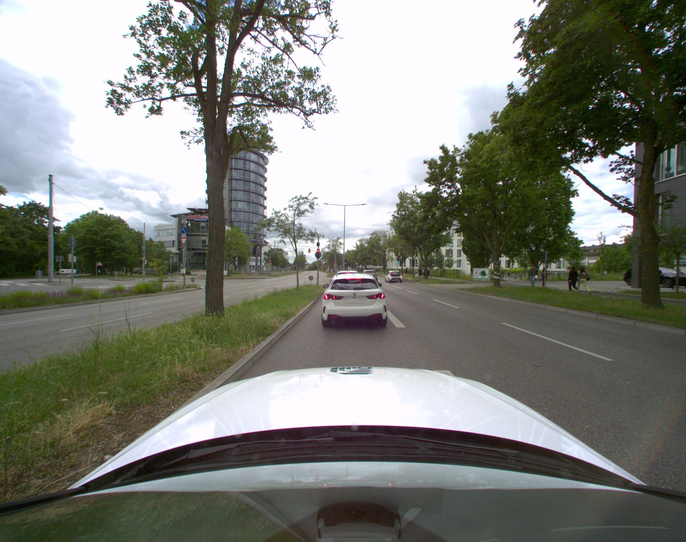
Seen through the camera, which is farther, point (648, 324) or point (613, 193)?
point (613, 193)

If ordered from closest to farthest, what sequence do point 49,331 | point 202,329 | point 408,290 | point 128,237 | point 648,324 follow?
point 202,329, point 648,324, point 49,331, point 408,290, point 128,237

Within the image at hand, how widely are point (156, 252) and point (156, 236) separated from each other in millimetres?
39480

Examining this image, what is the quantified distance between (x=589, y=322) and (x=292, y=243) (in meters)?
13.9

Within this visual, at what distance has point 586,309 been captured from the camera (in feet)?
27.4

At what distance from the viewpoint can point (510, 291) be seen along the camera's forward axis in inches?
554

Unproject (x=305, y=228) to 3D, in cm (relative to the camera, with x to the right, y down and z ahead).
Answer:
(-262, -250, 1594)

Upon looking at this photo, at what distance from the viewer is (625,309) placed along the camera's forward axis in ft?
25.7

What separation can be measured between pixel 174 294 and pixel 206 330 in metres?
17.0

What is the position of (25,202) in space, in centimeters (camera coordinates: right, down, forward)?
(-7147, -1463, 5687)

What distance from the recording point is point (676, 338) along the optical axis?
545cm

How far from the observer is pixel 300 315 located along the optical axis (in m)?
8.31

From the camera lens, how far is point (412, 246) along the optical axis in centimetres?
3395

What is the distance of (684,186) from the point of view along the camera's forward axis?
15079 mm

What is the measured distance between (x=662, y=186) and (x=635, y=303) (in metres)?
14.6

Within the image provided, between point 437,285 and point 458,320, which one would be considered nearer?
point 458,320

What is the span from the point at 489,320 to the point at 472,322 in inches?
25.9

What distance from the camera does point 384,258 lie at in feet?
213

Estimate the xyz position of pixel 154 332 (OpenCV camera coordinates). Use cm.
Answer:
(-373, 119, 496)

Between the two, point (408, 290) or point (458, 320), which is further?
point (408, 290)

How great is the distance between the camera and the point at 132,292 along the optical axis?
16.6 m

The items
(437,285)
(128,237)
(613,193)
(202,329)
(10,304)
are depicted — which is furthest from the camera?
(128,237)

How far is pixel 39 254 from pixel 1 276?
49.9 feet
